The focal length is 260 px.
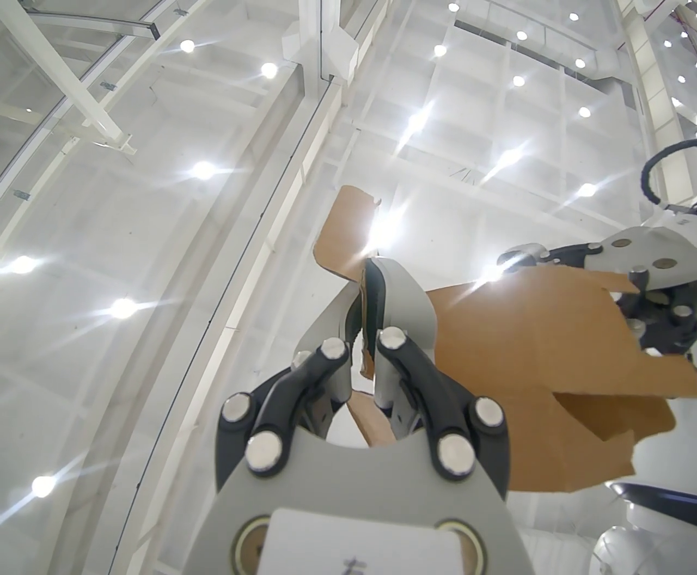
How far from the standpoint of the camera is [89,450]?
3113 millimetres

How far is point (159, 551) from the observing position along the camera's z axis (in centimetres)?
322.1

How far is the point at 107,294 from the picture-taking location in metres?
3.337

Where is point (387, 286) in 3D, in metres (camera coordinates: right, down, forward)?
(0.012, 0.003, 0.106)

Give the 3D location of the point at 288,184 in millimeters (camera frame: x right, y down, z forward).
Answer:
(-1071, -1471, 3999)

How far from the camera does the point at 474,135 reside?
13.851 feet

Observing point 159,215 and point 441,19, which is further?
point 441,19

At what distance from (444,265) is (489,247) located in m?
0.724

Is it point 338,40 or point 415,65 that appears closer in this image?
point 338,40

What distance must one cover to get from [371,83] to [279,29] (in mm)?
1818

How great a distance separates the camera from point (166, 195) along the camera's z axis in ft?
12.060

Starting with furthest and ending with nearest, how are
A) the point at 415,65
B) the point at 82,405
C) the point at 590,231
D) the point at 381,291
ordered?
the point at 415,65 → the point at 590,231 → the point at 82,405 → the point at 381,291

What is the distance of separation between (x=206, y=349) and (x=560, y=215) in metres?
5.565

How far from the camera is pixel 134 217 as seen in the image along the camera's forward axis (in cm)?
353.0

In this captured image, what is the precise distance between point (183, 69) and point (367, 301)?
561.9 centimetres

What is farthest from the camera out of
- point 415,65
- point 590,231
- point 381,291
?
point 415,65

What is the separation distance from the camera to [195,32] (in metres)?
3.898

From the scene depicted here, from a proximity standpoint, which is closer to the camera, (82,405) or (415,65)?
(82,405)

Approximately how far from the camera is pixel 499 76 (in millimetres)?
4598

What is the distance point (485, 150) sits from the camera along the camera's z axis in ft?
13.920

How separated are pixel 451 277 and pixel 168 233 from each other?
4201 millimetres

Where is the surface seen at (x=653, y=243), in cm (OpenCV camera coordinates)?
(20.5, -2.5, 17.4)

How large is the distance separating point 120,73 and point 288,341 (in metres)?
4.542
